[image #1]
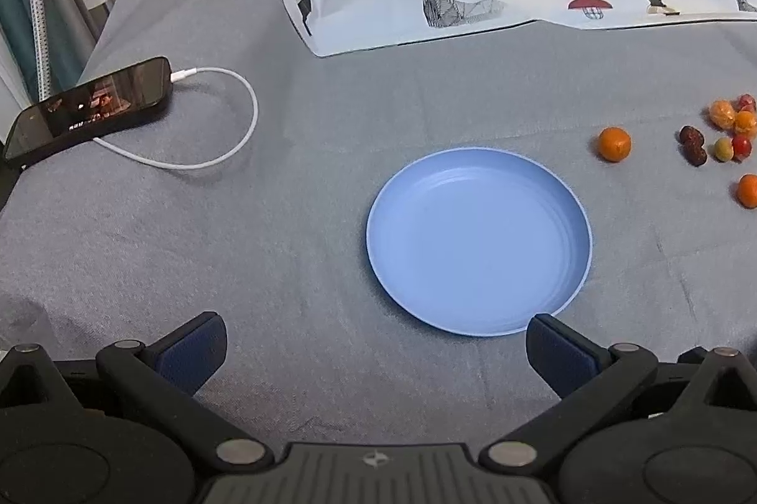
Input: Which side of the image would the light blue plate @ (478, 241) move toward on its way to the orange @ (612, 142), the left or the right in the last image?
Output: Right
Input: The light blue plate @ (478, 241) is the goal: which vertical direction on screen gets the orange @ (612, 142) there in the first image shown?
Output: Down
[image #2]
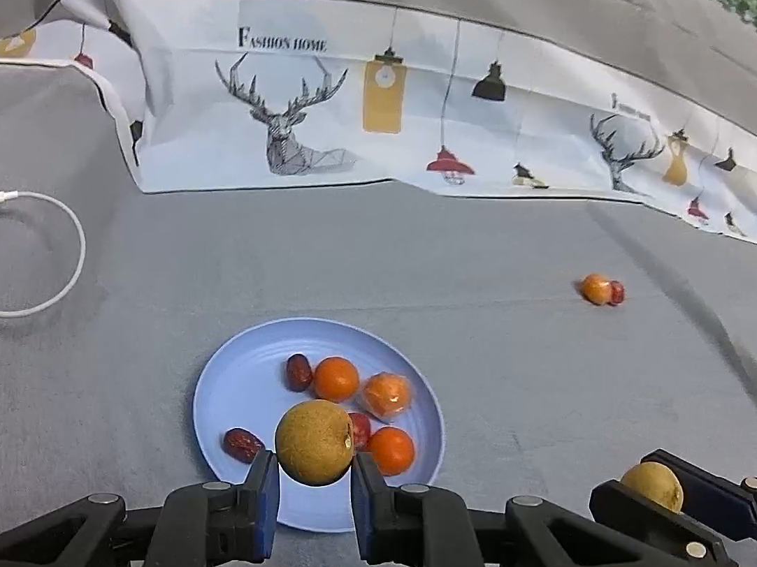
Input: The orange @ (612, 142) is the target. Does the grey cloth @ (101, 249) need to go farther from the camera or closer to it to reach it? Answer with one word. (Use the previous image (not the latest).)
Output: Farther
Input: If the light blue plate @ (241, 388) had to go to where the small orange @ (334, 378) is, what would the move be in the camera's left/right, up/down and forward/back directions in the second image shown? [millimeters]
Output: 74 mm to the right, 8 mm up, 0 mm back
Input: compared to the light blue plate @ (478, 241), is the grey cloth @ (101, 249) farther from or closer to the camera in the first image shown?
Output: Closer
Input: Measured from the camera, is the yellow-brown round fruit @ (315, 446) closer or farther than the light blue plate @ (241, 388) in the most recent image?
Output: Closer
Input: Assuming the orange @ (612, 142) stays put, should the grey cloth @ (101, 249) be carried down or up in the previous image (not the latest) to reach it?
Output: Up
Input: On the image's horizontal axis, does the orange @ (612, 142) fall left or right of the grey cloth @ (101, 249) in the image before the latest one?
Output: Right
